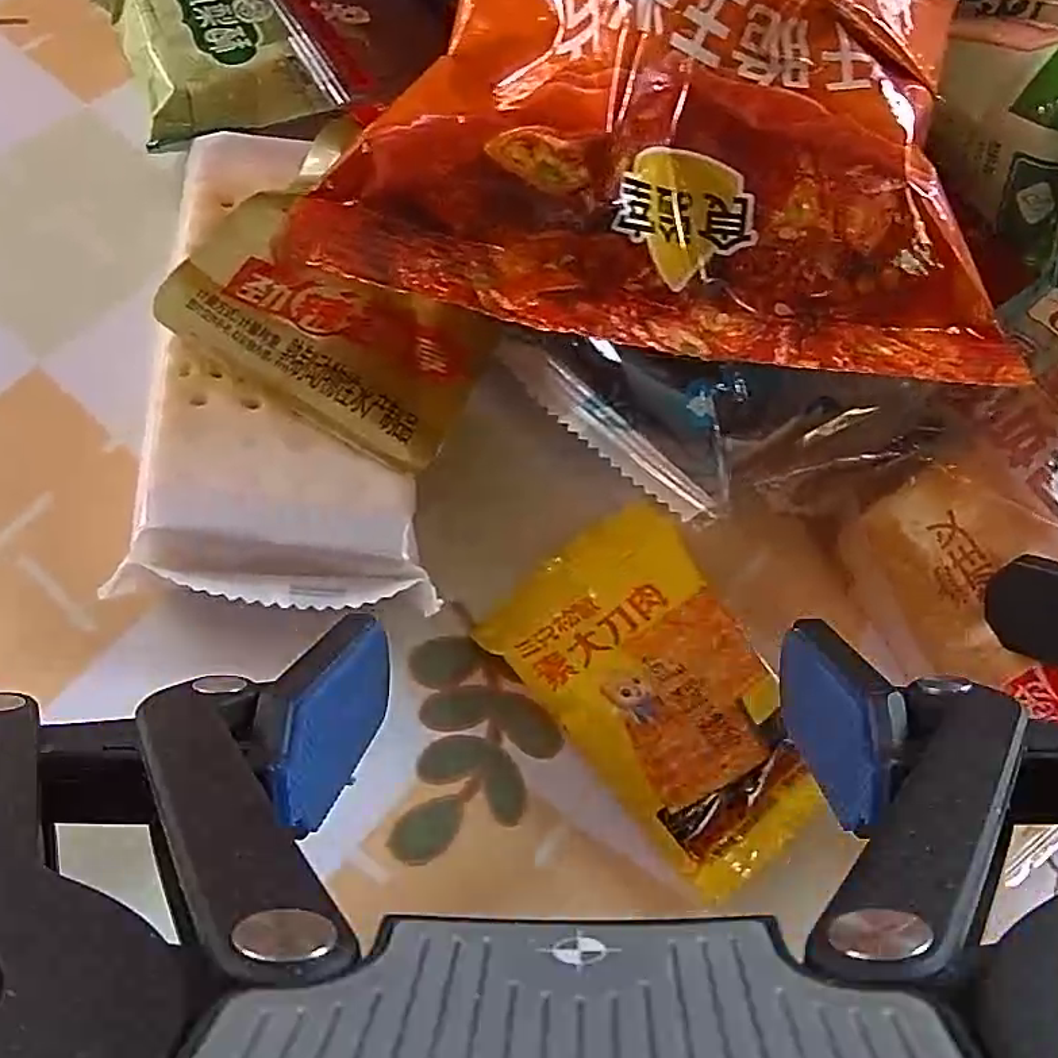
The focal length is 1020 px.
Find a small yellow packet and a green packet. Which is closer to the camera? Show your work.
Small yellow packet: pixel (618, 634), depth ≈ 18.1 cm
Green packet: pixel (220, 56), depth ≈ 21.7 cm
Depths: 18.1 < 21.7
Answer: small yellow packet
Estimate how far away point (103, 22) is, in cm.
23.5
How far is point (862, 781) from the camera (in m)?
0.10
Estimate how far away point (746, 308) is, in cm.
17.4
